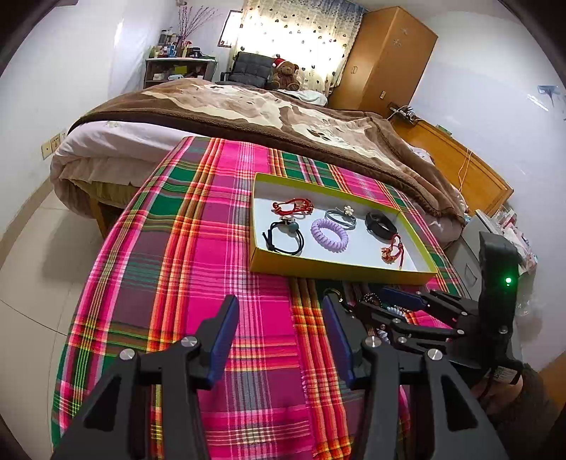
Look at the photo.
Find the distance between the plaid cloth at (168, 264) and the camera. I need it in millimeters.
About 188 mm.
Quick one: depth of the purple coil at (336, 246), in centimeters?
About 27.0 cm.
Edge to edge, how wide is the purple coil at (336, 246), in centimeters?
About 5.3 cm.
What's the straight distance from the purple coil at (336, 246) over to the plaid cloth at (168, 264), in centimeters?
About 19.7 cm.
